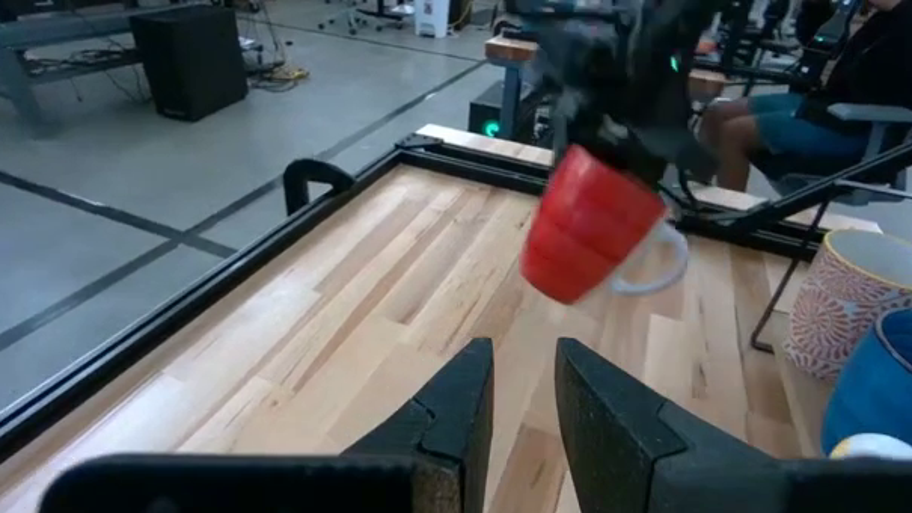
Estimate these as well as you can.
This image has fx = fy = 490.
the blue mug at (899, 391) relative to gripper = right by 9.1in, down by 4.1in, forward by 5.8in
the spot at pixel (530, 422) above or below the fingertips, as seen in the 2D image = below
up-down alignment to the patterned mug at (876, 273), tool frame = down by 2.7in
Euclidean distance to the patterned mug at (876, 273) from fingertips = 15.3in
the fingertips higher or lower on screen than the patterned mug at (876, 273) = lower
